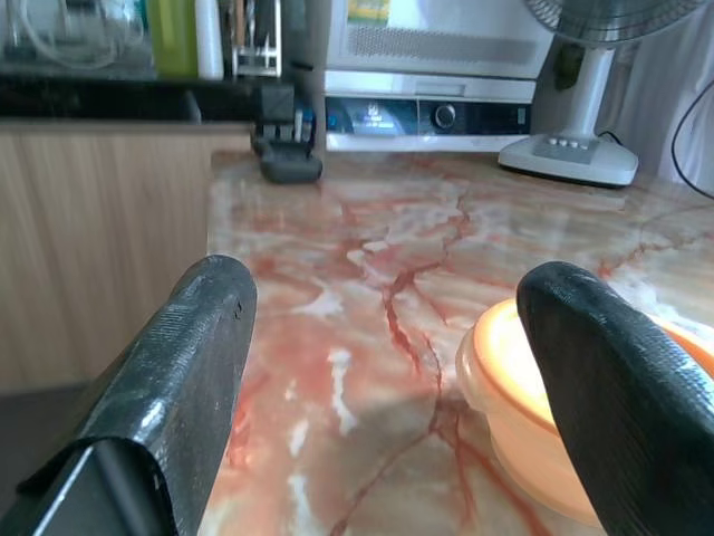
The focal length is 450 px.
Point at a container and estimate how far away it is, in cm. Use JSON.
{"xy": [502, 356], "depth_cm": 20.0}
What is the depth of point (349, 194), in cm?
59.3
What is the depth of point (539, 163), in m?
0.762
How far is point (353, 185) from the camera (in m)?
0.632
